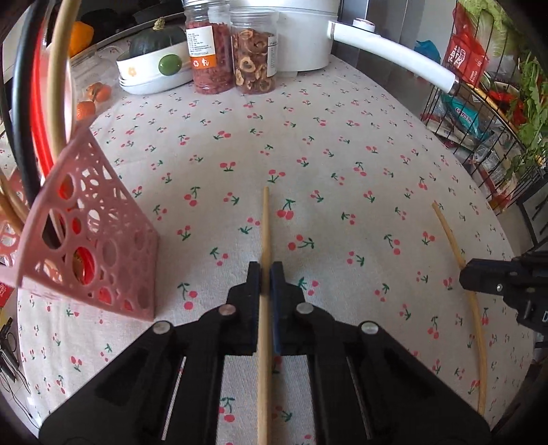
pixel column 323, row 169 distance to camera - 17.7 centimetres.
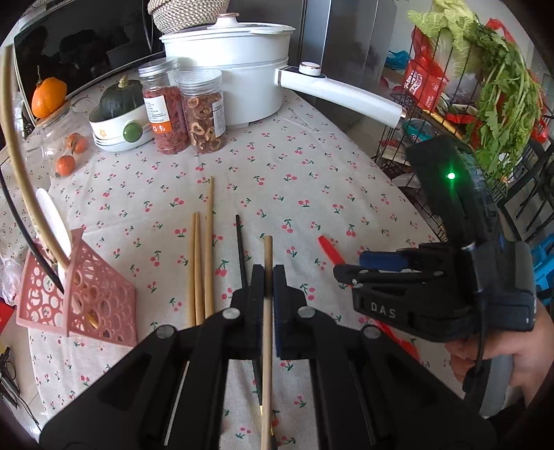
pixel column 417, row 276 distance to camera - 10.9 centimetres.
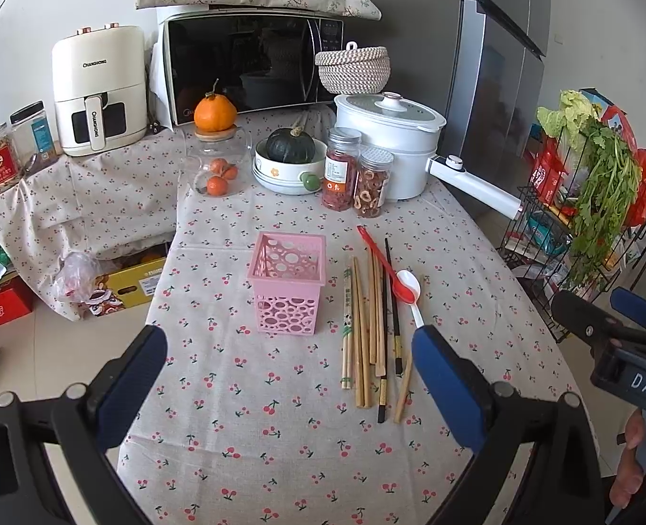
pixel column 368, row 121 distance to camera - 46.9 centimetres.
